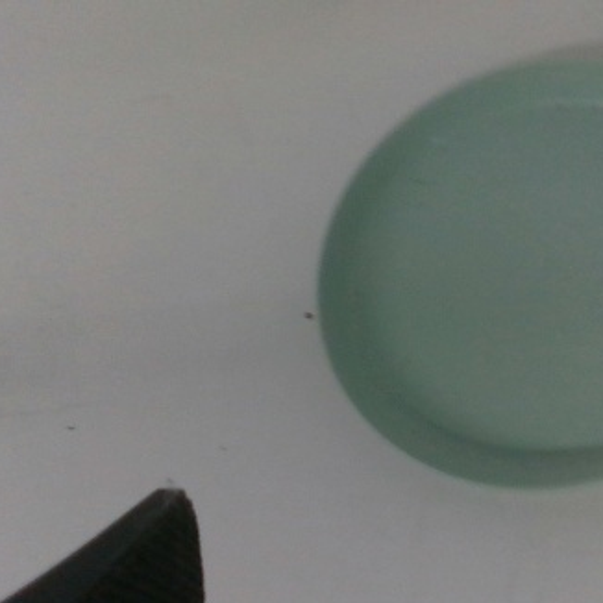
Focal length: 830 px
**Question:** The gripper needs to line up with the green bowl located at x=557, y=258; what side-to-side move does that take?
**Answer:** About 5.7 centimeters to the right, I think.

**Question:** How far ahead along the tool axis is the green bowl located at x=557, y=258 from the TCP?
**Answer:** Close to 24.0 centimeters.

